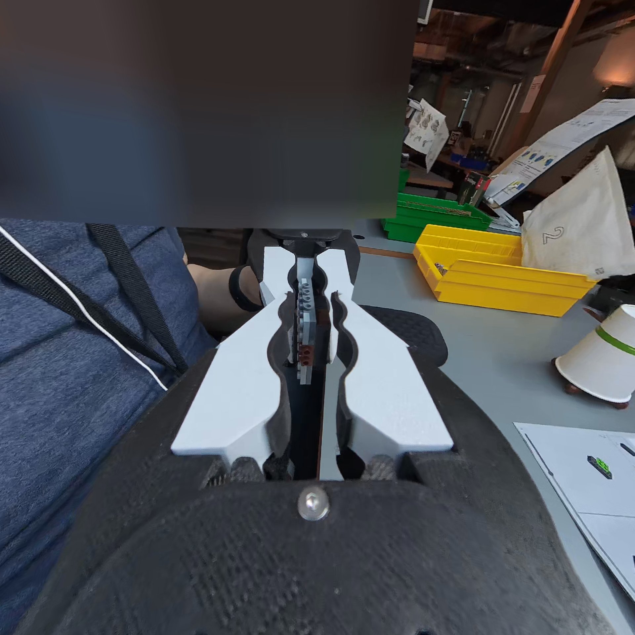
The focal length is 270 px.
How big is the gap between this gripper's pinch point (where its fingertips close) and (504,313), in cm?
55.9

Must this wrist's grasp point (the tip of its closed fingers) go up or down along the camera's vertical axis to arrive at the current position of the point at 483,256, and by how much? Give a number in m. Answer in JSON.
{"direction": "up", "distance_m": 0.142}

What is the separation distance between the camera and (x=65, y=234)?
0.173 meters

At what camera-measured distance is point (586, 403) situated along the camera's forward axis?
1.235ft

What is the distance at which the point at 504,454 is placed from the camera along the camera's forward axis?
62 millimetres

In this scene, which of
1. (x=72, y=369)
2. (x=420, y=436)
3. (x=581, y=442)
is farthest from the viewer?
(x=581, y=442)

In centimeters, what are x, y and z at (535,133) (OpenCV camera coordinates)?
(372.1, -314.5, 454.4)

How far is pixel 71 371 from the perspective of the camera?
0.156 metres

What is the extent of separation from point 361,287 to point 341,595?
1.817 feet

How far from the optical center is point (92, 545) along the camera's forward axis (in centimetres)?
4.8

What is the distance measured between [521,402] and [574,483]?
101 millimetres

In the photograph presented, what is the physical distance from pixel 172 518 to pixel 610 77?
8.130 m

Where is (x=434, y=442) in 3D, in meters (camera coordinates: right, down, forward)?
(0.028, 0.030, 0.064)

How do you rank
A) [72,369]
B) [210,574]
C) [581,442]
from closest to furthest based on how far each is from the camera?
1. [210,574]
2. [72,369]
3. [581,442]

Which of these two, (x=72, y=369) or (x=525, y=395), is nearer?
(x=72, y=369)

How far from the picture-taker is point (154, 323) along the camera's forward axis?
0.678ft

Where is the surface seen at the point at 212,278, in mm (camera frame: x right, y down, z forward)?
(-143, -53, 362)

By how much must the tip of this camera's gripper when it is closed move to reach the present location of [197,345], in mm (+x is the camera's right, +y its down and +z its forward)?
(-121, 42, 120)

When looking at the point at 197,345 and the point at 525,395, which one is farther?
the point at 525,395

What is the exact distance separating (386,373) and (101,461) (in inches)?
7.47

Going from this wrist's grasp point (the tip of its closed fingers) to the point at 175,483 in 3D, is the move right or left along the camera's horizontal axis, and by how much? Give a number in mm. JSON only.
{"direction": "left", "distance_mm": 29}

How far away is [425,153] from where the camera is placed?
1814mm

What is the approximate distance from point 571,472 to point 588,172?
0.569 m

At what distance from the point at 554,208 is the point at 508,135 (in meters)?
5.959

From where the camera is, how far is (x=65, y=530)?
153mm

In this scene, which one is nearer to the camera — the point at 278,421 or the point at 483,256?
the point at 278,421

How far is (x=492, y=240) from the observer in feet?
2.167
